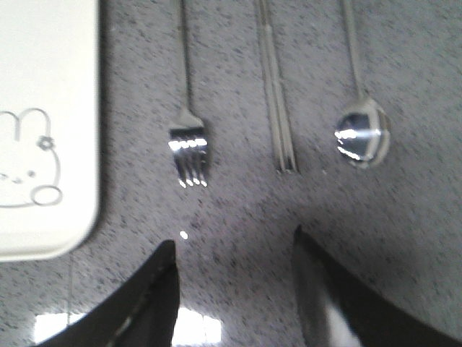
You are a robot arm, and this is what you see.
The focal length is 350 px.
In comparison with the spoon at (363,128), is the fork handle at (183,76) positioned left or right in the photo?
Left
Would the fingertips move past the fork handle at (183,76) with the gripper advancing 8 cm? Reply YES or NO.
NO
